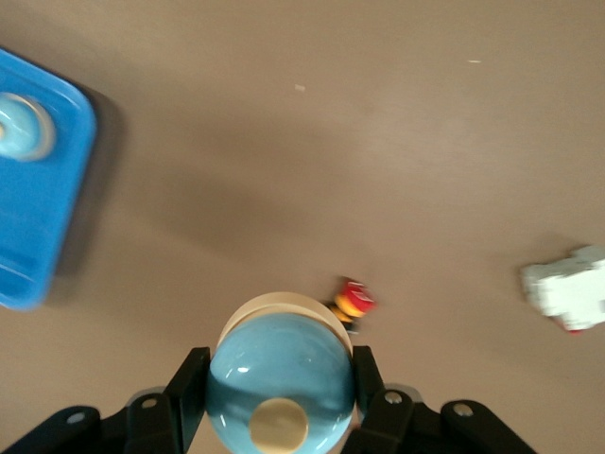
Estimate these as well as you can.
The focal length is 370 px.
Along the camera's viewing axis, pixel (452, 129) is 359 mm out.
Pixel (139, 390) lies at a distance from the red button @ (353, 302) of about 305 mm.
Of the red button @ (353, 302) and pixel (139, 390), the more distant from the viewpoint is pixel (139, 390).
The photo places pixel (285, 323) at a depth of 137 mm.
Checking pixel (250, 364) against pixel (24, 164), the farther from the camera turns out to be pixel (24, 164).
